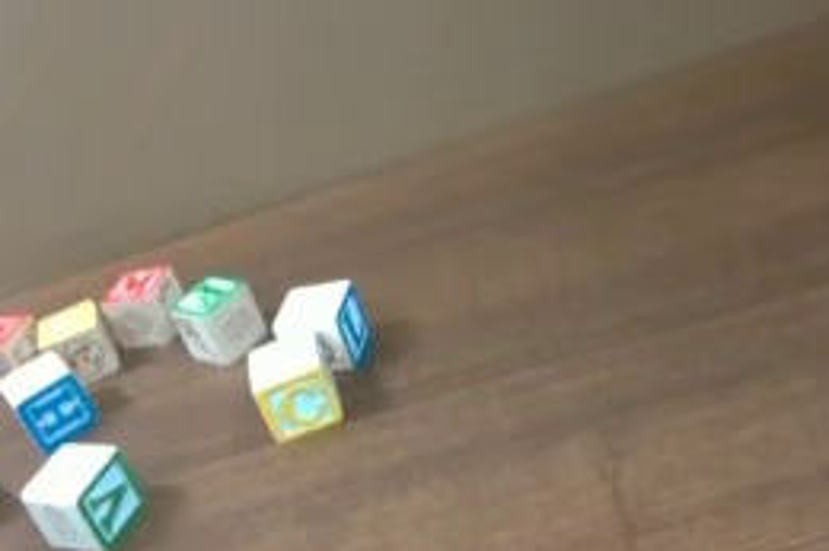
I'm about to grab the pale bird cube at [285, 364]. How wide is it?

0.032 m

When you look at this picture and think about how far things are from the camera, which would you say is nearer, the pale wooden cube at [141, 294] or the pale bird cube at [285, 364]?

the pale bird cube

